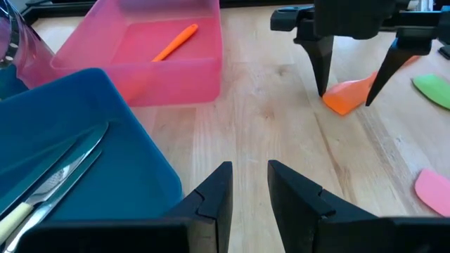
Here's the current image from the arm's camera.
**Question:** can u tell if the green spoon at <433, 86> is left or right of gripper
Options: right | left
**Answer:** right

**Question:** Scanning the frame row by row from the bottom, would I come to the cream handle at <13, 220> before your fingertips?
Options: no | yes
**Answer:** yes

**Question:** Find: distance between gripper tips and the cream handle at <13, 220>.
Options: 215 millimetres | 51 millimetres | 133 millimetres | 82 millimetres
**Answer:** 215 millimetres

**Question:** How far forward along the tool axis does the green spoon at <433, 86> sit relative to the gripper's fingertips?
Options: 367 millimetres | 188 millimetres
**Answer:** 188 millimetres

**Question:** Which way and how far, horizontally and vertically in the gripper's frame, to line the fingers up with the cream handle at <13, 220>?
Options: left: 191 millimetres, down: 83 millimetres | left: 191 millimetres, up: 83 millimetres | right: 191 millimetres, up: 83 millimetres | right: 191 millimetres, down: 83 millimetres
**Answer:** left: 191 millimetres, down: 83 millimetres

